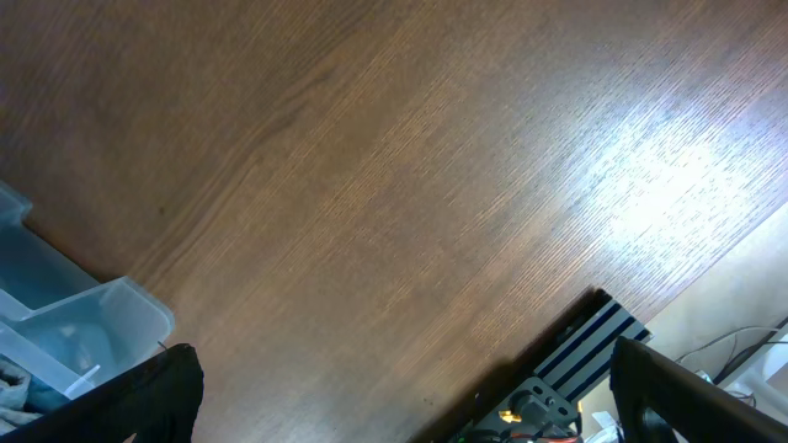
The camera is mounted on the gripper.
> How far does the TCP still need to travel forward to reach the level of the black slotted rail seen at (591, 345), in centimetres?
22.4 centimetres
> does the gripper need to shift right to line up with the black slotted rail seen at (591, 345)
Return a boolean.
true
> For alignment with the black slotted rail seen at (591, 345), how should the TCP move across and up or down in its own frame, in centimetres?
right 19.0 centimetres and down 19.4 centimetres
